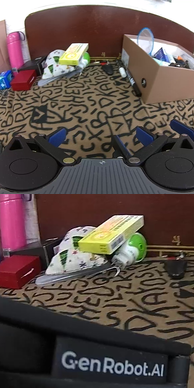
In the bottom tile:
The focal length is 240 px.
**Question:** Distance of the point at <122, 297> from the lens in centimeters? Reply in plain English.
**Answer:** It's 34.6 cm away.

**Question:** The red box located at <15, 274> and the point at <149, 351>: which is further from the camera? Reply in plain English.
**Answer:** My answer is the red box located at <15, 274>.

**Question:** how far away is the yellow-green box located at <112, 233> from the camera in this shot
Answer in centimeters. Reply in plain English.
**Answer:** Maybe 40.6 cm.

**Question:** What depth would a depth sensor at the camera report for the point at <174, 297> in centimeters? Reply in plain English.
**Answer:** That's 32.8 cm.

